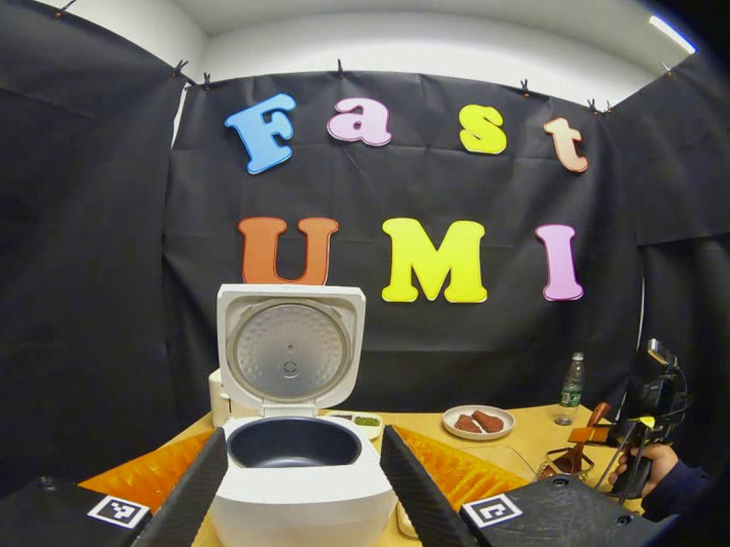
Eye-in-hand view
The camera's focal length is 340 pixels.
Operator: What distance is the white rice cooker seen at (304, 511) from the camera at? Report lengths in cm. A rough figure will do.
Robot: It's 21 cm away.
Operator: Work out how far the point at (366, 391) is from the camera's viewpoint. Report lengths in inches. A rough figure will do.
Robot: 38 in, roughly.
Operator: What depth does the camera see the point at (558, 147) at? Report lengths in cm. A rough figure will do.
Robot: 104 cm or so.
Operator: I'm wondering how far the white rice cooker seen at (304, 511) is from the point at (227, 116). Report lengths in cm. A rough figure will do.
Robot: Roughly 132 cm in a straight line.
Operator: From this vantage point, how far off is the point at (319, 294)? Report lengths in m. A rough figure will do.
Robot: Somewhere near 0.47 m.
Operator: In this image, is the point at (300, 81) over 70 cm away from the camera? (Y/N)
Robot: Y
